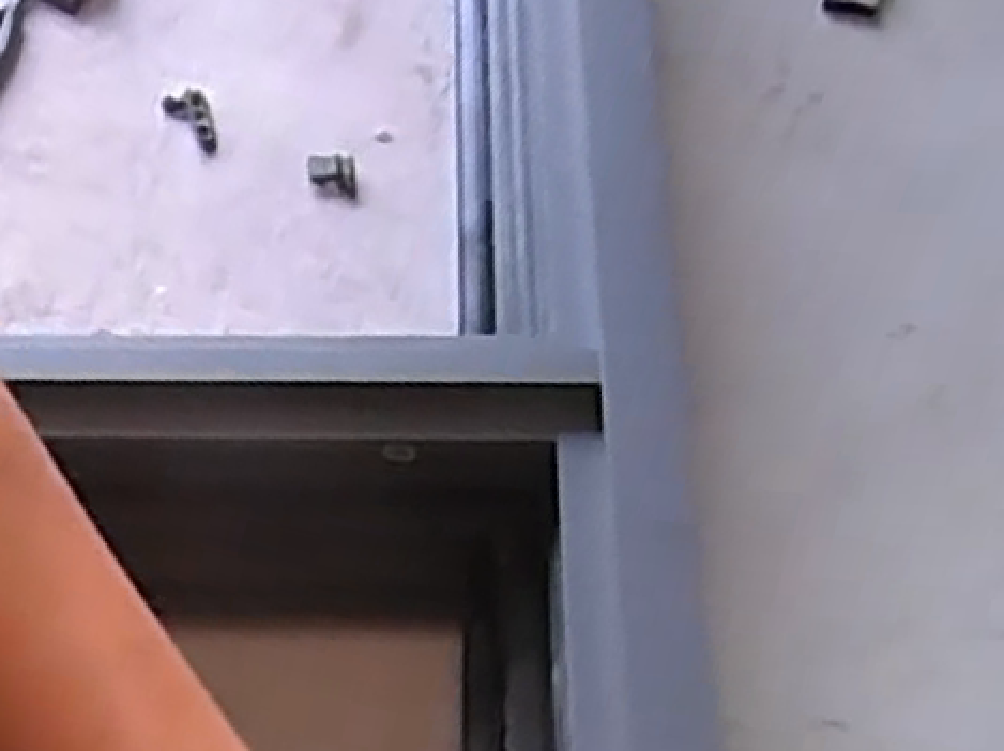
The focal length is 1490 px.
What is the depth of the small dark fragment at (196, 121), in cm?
56.7
